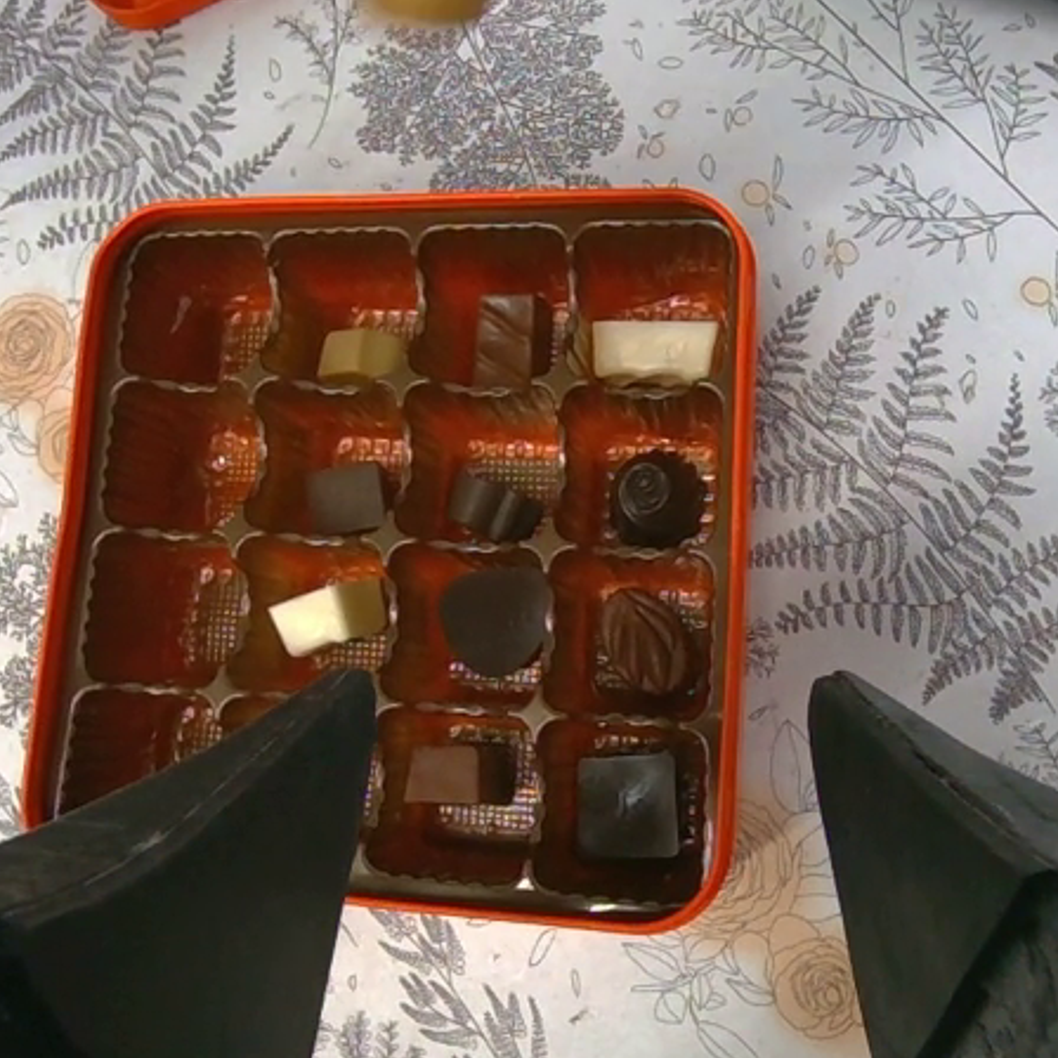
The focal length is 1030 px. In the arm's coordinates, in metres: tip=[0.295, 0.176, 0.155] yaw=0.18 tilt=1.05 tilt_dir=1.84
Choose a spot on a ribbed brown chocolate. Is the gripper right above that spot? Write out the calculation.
Ribbed brown chocolate: at (645, 638)
Where the gripper would land: (677, 717)
Offset right in the image ~ -0.008 m
Offset up in the image ~ 0.022 m
Image right, in the arm's axes = (cos(yaw), sin(yaw)) = (cos(0.18), sin(0.18)) = (0.984, 0.179)
Image up, in the arm's axes = (-sin(yaw), cos(yaw)) = (-0.179, 0.984)
Move = offset right * image right + offset up * image up = -0.008 * (0.984, 0.179) + 0.022 * (-0.179, 0.984) = (-0.012, 0.020) m
Target = tip + move = (0.295, 0.176) + (-0.012, 0.020) = (0.283, 0.196) m
Length of the move = sqrt((-0.012)**2 + 0.020**2) = 0.023 m
Lined up (within 0.02 m)? 0.023 >= 0.02, so no
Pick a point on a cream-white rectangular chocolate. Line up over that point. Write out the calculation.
Cream-white rectangular chocolate: at (331, 615)
Where the gripper would land: (677, 717)
Offset right in the image ~ -0.092 m
Offset up in the image ~ 0.028 m
Image right, in the arm's axes = (cos(yaw), sin(yaw)) = (cos(0.18), sin(0.18)) = (0.984, 0.179)
Image up, in the arm's axes = (-sin(yaw), cos(yaw)) = (-0.179, 0.984)
Move = offset right * image right + offset up * image up = -0.092 * (0.984, 0.179) + 0.028 * (-0.179, 0.984) = (-0.096, 0.011) m
Target = tip + move = (0.295, 0.176) + (-0.096, 0.011) = (0.199, 0.187) m
Length of the move = sqrt((-0.096)**2 + 0.011**2) = 0.097 m
Lined up to begin with (within 0.02 m)? 0.097 >= 0.02, so no
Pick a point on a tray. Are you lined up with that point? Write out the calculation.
Tray: at (234, 279)
Where the gripper would land: (677, 717)
Offset right in the image ~ -0.130 m
Offset up in the image ~ 0.131 m
Image right, in the arm's axes = (cos(yaw), sin(yaw)) = (cos(0.18), sin(0.18)) = (0.984, 0.179)
Image up, in the arm's axes = (-sin(yaw), cos(yaw)) = (-0.179, 0.984)
Move = offset right * image right + offset up * image up = -0.130 * (0.984, 0.179) + 0.131 * (-0.179, 0.984) = (-0.151, 0.106) m
Target = tip + move = (0.295, 0.176) + (-0.151, 0.106) = (0.144, 0.282) m
Length of the move = sqrt((-0.151)**2 + 0.106**2) = 0.184 m
Lined up (within 0.02 m)? 0.184 >= 0.02, so no
